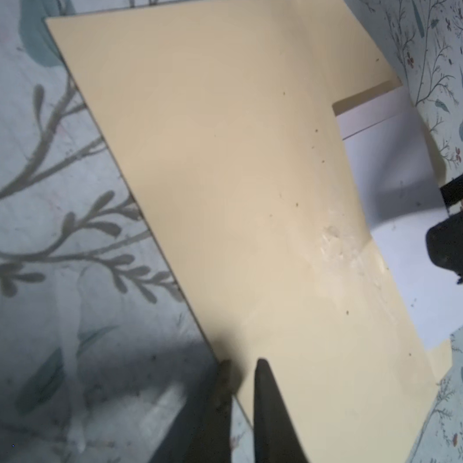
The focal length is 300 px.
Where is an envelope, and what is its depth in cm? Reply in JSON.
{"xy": [217, 85], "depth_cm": 10.7}
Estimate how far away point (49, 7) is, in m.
0.079
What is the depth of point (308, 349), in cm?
12.0
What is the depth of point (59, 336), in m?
0.072
